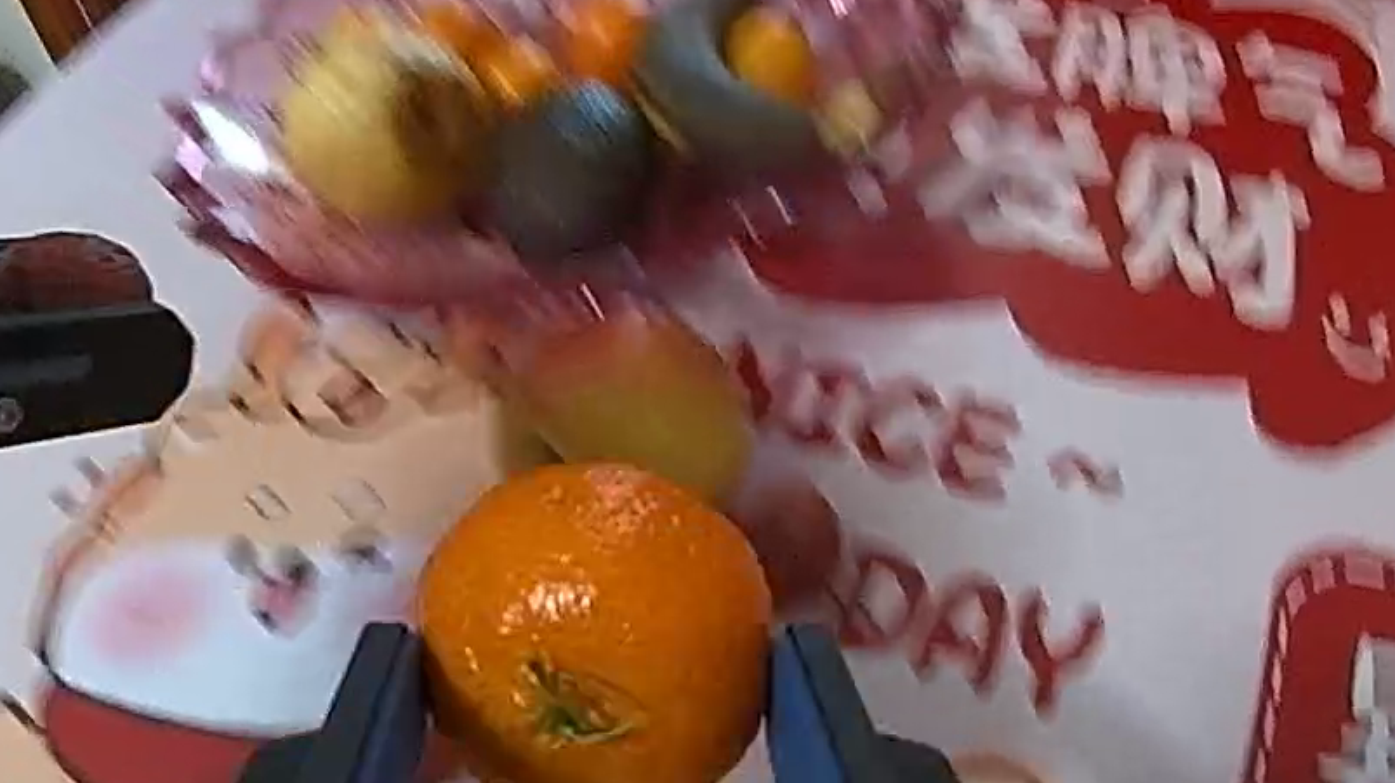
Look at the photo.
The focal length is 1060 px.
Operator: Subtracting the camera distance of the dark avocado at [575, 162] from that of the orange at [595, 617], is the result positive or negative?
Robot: negative
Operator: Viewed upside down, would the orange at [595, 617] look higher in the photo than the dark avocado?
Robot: yes
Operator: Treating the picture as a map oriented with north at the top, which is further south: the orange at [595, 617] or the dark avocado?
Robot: the orange
